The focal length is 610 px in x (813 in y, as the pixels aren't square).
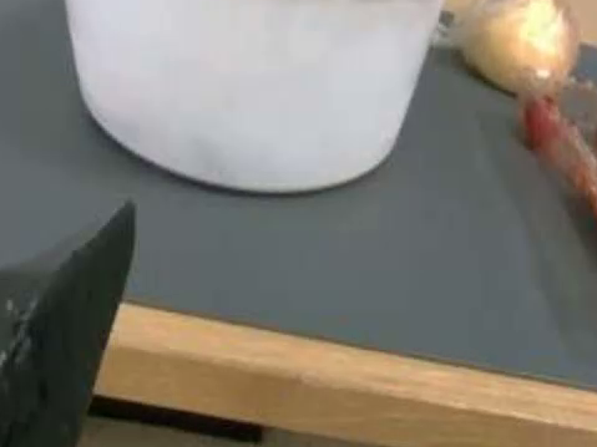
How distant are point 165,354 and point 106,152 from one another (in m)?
0.111

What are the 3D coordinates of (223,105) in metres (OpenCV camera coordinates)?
(-0.033, -0.041, 0.277)

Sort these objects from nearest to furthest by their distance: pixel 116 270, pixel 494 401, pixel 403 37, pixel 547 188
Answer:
pixel 116 270
pixel 494 401
pixel 403 37
pixel 547 188

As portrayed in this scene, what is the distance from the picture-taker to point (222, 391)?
23.8cm

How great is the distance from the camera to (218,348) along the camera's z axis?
23.6 cm

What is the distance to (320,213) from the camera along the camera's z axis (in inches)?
12.01

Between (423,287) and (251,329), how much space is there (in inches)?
3.28

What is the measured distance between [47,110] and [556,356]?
0.884 feet

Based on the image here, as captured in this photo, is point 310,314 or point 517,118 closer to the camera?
point 310,314

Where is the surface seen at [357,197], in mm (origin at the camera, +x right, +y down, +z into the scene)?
(31, -11, 320)

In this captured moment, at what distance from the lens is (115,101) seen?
29.6cm

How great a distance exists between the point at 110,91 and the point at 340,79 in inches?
4.35

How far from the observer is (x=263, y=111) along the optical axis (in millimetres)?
279

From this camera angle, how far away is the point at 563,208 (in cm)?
34.4

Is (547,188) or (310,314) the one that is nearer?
(310,314)

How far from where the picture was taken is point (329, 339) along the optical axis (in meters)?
0.245

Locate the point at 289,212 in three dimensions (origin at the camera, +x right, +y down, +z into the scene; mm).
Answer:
(-4, -5, 301)

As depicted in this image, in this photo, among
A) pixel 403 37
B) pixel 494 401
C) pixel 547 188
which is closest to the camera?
pixel 494 401

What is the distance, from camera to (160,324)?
0.785 ft

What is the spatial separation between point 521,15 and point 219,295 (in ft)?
1.004

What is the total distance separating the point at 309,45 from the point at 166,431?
1.002m

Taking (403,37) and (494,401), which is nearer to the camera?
(494,401)

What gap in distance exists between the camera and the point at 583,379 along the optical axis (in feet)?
0.819
